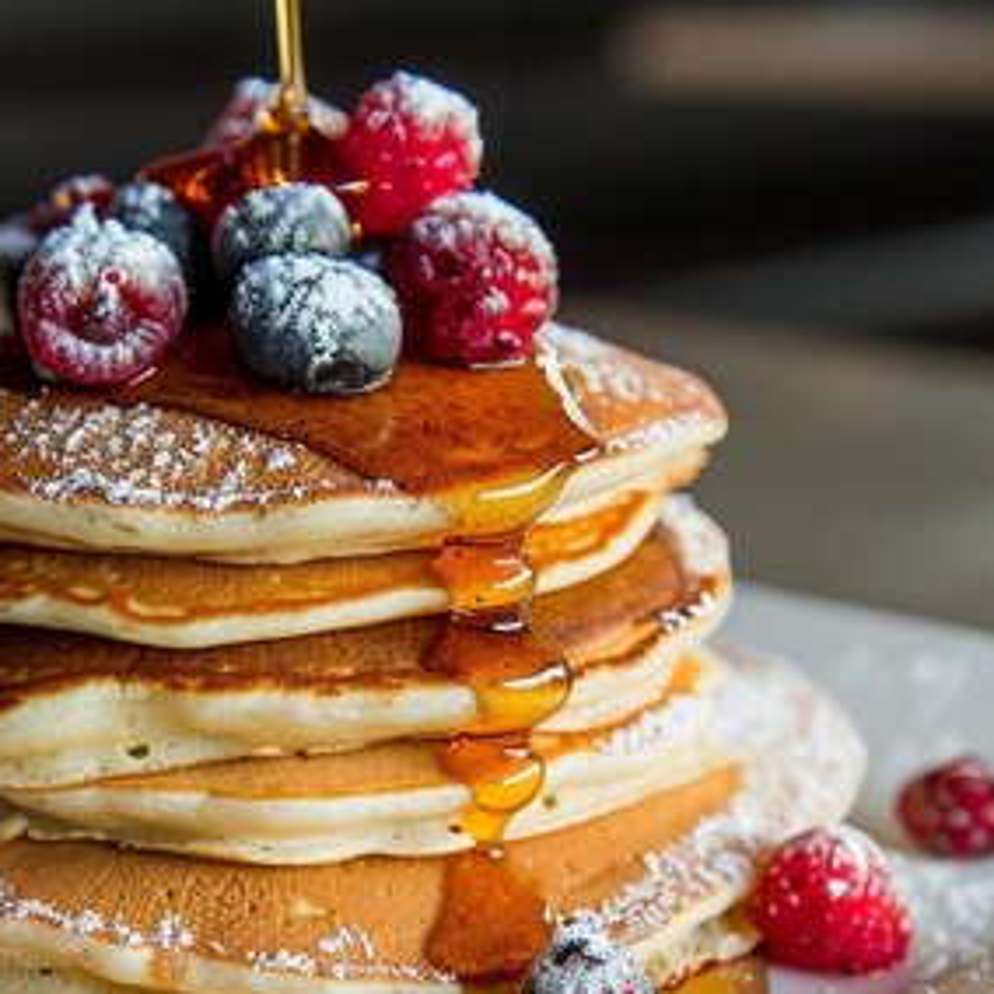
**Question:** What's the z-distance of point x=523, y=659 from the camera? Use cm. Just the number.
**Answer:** 45

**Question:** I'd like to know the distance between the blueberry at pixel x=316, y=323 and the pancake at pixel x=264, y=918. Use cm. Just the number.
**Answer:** 6

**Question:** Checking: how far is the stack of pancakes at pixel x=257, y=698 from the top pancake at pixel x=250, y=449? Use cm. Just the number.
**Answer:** 3

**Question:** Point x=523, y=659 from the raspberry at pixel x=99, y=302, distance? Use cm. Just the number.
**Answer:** 6

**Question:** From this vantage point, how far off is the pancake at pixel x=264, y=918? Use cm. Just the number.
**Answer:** 45

